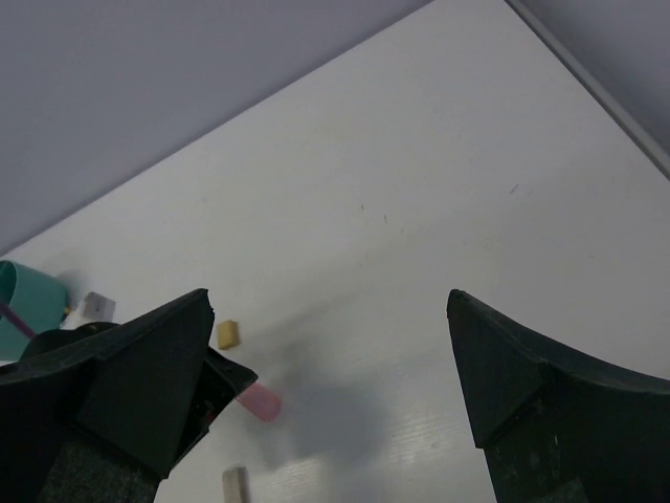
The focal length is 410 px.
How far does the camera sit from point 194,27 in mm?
583

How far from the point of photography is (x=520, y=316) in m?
0.39

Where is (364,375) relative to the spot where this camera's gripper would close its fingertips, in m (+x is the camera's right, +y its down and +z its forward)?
(0.027, 0.114, 0.280)

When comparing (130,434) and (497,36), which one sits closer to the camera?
(130,434)

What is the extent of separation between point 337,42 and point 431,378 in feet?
1.75

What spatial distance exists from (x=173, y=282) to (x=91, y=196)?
336 mm

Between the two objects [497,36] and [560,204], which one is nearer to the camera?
[560,204]

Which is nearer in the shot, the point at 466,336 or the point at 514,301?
the point at 466,336

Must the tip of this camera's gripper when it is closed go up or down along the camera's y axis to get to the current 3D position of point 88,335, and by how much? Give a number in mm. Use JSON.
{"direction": "down", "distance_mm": 30}

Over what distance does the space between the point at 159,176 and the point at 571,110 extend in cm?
64.2

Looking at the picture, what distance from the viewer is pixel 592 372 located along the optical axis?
7.6 centimetres

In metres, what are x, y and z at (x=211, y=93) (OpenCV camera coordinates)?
(-0.218, -0.256, 0.675)

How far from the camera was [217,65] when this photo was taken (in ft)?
2.09

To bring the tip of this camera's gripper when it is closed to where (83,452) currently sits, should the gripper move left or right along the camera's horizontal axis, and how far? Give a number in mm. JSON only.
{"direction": "left", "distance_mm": 44}

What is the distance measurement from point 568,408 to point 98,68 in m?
0.72

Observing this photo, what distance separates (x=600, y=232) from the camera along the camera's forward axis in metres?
0.39

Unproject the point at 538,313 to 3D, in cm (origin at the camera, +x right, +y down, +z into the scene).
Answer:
(18.3, 6.1, 38.5)

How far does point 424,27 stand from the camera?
0.61 m

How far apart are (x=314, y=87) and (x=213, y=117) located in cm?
19.4

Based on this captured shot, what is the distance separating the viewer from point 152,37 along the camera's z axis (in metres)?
0.58

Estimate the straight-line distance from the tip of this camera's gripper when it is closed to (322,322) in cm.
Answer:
33.3

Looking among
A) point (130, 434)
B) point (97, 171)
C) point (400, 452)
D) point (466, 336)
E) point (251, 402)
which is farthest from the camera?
point (97, 171)

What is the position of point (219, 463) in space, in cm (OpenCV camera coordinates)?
(-14.0, 24.0, 45.6)

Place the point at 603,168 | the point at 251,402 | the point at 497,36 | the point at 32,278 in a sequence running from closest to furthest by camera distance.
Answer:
the point at 603,168, the point at 251,402, the point at 497,36, the point at 32,278

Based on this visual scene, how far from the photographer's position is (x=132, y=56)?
59.4 centimetres

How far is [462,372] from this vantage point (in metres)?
0.13

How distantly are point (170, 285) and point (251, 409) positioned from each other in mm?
242
